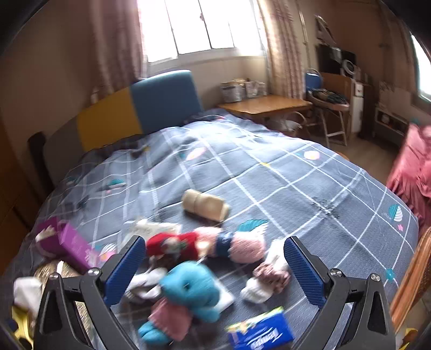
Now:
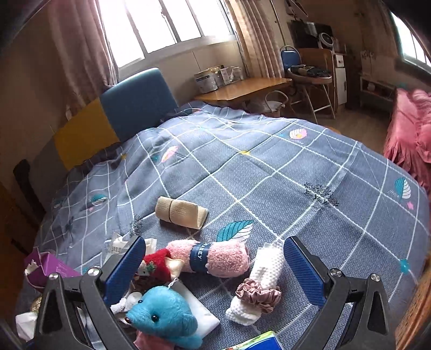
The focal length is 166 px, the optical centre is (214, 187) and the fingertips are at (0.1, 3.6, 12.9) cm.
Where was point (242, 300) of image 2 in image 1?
[259, 279]
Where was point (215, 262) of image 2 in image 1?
[237, 247]
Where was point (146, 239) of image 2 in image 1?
[170, 225]
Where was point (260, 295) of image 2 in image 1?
[274, 275]
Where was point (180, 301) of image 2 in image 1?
[209, 275]
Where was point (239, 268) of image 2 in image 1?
[257, 254]
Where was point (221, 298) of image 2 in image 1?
[238, 279]
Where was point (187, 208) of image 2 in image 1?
[213, 202]
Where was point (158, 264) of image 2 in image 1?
[189, 243]
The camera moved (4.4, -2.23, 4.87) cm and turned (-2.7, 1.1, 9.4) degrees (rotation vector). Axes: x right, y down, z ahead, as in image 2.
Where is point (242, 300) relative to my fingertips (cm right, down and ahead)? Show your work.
Same point in image 1: (259, 279)
Lens distortion: too large to triangulate
Estimated depth ≈ 15.4 cm
Right of the camera ≈ 3.2 cm
Down from the camera ≈ 12.8 cm
From the fingertips = (right, down, depth) - fingertips = (3.2, 12.8, 15.4) - (0.1, 3.6, 12.9) = (3.1, 9.2, 2.5) cm
If I closed now, would that point be between the fingertips? no
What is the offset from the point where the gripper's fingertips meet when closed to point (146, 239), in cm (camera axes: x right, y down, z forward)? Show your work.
Same point in image 1: (170, 225)
Lens distortion: too large to triangulate
Estimated depth ≈ 27.9 cm
Right of the camera ≈ -12.7 cm
Down from the camera ≈ 9.7 cm
From the fingertips = (right, down, depth) - fingertips = (-12.7, 9.7, 27.9) - (0.1, 3.6, 12.9) = (-12.8, 6.1, 15.0) cm
If I closed now, would that point be between the fingertips? no
